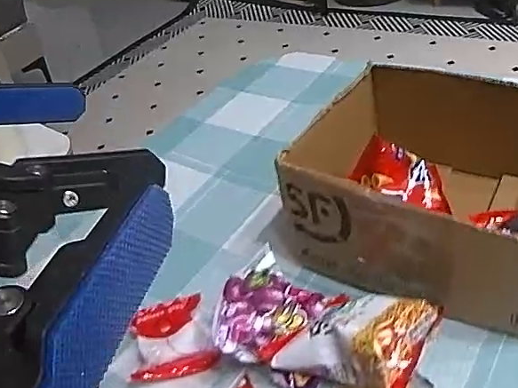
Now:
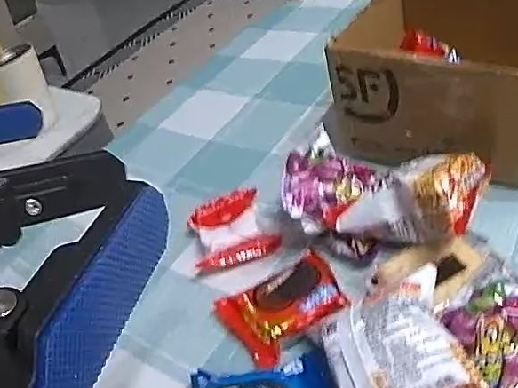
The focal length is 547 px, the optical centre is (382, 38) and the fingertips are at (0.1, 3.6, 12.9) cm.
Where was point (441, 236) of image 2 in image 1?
[380, 387]
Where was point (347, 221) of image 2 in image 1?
[283, 359]
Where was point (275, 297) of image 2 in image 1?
out of view
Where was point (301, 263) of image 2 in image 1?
out of view
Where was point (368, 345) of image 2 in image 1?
out of view
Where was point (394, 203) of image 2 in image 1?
[332, 350]
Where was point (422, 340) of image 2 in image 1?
out of view
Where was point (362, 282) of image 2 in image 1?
out of view
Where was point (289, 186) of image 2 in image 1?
[224, 316]
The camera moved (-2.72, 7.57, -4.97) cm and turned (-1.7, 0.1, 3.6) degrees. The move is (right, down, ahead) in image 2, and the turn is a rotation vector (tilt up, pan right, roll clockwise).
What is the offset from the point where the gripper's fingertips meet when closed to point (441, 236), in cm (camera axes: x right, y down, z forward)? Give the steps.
Match in image 1: (380, 387)
Lens distortion: too large to triangulate
Depth by eye ≈ 33.5 cm
Right of the camera ≈ 3.8 cm
Down from the camera ≈ 12.8 cm
Offset = (right, down, depth) - fingertips = (3.8, 12.8, 33.5) - (0.1, 3.6, 12.9) = (3.7, 9.2, 20.6) cm
Between the fingers? no
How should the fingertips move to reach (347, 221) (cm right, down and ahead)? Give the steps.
Match in image 1: (283, 359)
Lens distortion: too large to triangulate
Depth by eye ≈ 36.0 cm
Right of the camera ≈ -2.4 cm
Down from the camera ≈ 12.5 cm
Offset = (right, down, depth) - fingertips = (-2.4, 12.5, 36.0) - (0.1, 3.6, 12.9) = (-2.5, 8.9, 23.1) cm
Between the fingers? no
